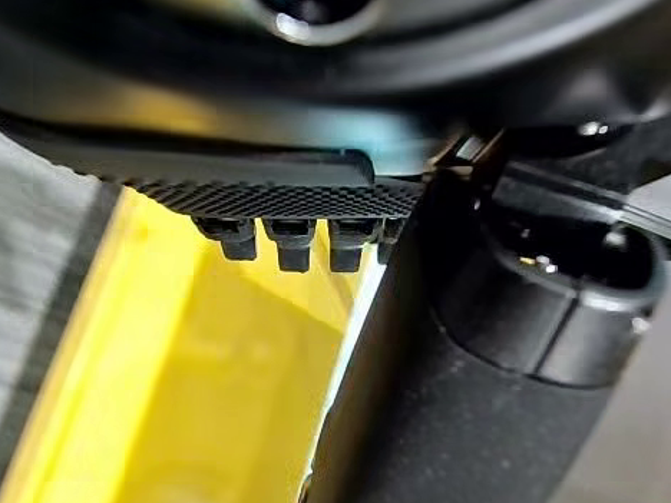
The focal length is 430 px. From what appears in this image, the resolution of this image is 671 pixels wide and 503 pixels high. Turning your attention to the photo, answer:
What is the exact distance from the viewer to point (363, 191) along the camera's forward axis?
83 millimetres

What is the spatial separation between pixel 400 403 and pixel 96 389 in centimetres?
47.9

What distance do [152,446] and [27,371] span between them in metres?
0.217

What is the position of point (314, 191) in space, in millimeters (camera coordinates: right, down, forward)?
(-4, -11, 82)

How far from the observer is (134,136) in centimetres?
6.3

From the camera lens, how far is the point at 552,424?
0.210 feet

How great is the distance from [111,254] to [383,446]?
1.543 ft

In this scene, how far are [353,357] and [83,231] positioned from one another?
2.101ft

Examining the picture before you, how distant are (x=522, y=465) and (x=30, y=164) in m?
0.661

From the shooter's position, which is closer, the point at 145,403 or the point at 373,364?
the point at 373,364

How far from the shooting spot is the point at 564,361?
0.061 metres

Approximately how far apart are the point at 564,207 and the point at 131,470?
553 mm

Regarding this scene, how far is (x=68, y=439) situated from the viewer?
424 mm

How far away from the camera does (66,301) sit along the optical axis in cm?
59.3

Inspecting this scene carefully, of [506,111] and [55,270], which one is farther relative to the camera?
[55,270]

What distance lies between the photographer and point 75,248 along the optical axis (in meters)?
0.601

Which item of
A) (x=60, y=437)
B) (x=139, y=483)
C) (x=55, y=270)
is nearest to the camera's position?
(x=60, y=437)

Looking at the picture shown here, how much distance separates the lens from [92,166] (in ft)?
0.228

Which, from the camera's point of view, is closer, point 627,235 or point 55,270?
point 627,235

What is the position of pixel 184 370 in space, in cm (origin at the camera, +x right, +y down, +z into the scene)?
(-18.6, 14.6, 51.9)

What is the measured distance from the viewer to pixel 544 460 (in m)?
0.066

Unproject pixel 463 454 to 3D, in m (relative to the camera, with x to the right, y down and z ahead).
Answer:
(0.020, 0.033, 0.067)

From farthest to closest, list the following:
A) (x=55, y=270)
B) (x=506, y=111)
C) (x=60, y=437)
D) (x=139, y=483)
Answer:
(x=55, y=270) → (x=139, y=483) → (x=60, y=437) → (x=506, y=111)
